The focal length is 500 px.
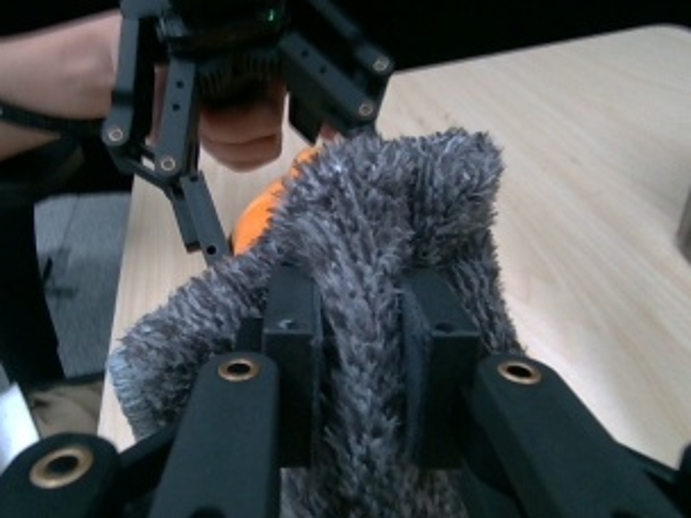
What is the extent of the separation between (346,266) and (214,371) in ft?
0.089

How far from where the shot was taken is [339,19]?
19.8 centimetres

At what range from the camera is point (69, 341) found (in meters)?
1.160

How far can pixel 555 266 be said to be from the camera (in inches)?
12.03

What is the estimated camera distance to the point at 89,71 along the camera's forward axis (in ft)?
1.023

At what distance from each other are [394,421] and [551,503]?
30 millimetres

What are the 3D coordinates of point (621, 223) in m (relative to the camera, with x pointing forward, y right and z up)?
(0.331, 0.175, 0.023)

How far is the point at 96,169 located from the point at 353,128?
1275 mm

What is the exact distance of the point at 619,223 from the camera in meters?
0.331

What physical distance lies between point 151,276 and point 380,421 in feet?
0.923

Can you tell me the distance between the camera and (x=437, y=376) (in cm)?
7.2

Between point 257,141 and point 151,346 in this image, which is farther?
point 257,141

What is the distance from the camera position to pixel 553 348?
261mm

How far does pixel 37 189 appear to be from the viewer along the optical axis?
33.7 cm

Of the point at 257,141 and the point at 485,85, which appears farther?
the point at 485,85

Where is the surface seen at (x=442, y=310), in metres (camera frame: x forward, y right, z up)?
(0.076, 0.014, -0.008)

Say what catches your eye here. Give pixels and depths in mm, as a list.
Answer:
- cloth (376,264): 81 mm

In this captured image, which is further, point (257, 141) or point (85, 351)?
point (85, 351)
